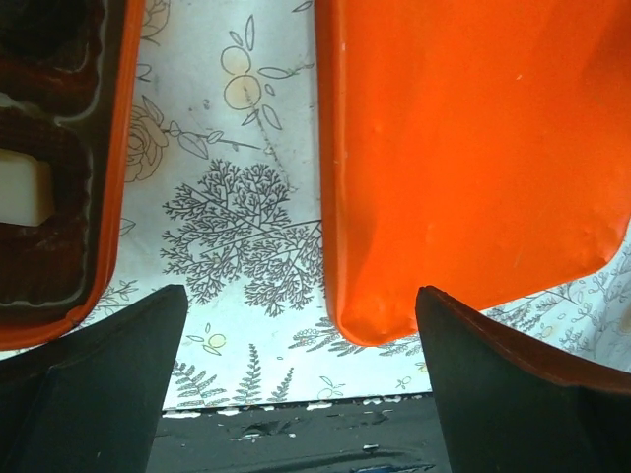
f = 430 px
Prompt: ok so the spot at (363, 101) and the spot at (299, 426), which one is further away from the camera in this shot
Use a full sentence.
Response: In this photo, of the spot at (363, 101) and the spot at (299, 426), the more distant one is the spot at (299, 426).

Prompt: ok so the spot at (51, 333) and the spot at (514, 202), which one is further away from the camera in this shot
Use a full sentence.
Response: In this photo, of the spot at (51, 333) and the spot at (514, 202), the more distant one is the spot at (514, 202).

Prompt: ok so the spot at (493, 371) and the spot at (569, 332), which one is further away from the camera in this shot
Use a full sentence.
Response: In this photo, of the spot at (493, 371) and the spot at (569, 332), the more distant one is the spot at (569, 332).

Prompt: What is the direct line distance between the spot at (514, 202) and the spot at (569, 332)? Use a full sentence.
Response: The spot at (514, 202) and the spot at (569, 332) sit about 14.3 centimetres from each other.

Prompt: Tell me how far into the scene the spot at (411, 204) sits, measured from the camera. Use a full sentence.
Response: Looking through the camera, the spot at (411, 204) is about 18.0 centimetres away.

